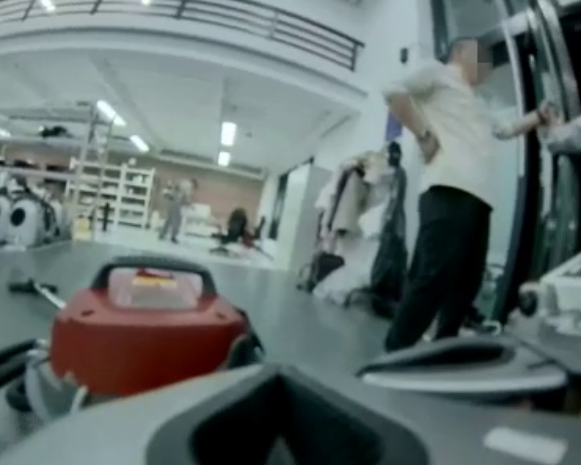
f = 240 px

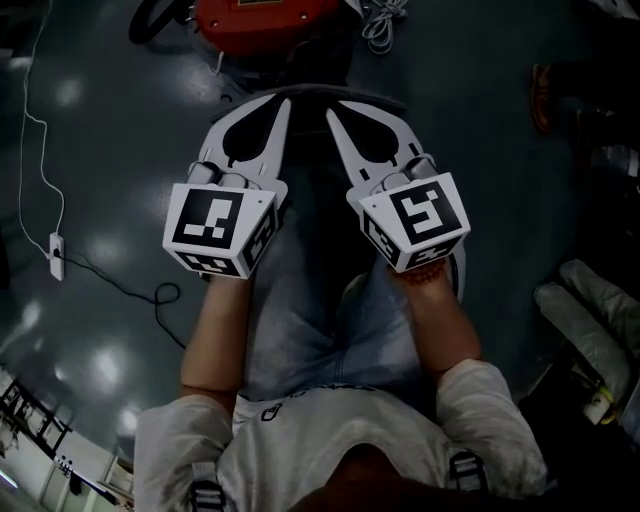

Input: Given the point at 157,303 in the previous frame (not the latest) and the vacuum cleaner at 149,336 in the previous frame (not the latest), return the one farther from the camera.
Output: point at 157,303 in the previous frame (not the latest)
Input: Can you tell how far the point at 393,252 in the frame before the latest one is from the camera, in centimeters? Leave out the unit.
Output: 190.2
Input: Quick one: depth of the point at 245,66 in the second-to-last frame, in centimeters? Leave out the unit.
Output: 236.9
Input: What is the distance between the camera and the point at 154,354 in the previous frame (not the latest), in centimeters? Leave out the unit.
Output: 15.7
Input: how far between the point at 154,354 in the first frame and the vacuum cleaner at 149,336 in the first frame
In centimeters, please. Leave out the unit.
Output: 1.5
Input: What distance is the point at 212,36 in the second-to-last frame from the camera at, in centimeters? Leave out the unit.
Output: 207.0
